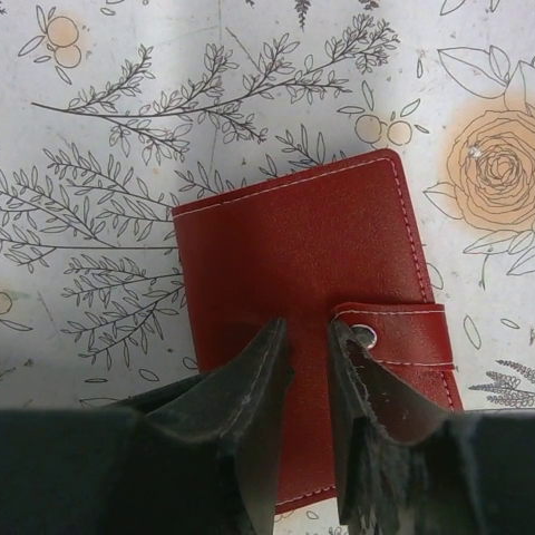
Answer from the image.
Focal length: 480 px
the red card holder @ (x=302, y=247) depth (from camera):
0.151 metres
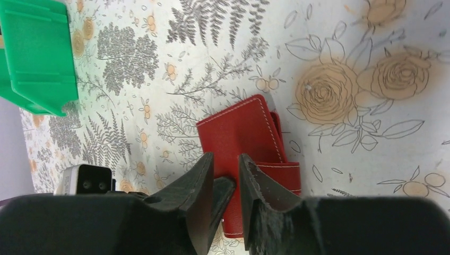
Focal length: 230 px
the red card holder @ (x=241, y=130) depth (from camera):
0.178 metres
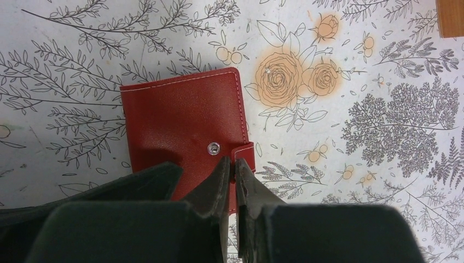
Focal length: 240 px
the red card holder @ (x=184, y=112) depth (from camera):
0.150 metres
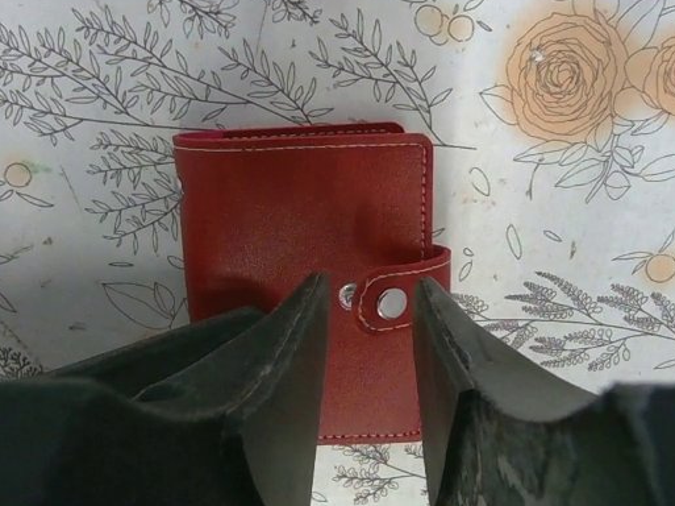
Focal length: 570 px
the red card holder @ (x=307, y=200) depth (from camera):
0.176 metres
